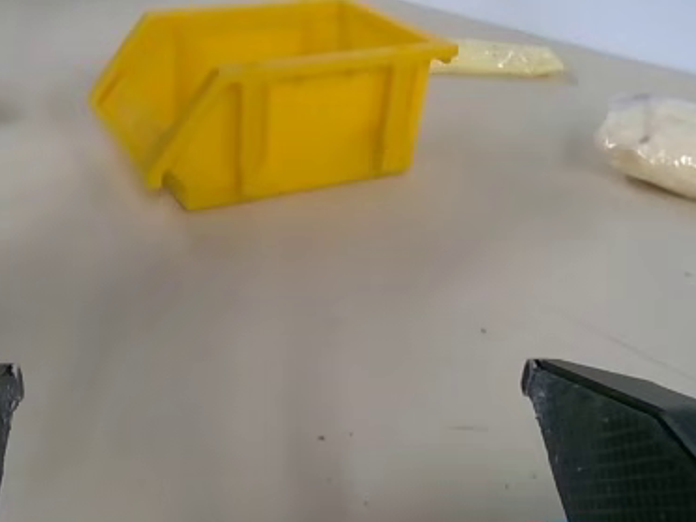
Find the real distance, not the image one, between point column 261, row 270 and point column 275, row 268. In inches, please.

0.3 inches

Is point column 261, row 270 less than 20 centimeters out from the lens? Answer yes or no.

No

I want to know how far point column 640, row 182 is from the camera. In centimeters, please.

49.0 centimeters

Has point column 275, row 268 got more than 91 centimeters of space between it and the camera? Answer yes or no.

No

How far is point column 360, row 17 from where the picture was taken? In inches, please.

19.6 inches

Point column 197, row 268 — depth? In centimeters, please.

35.9 centimeters

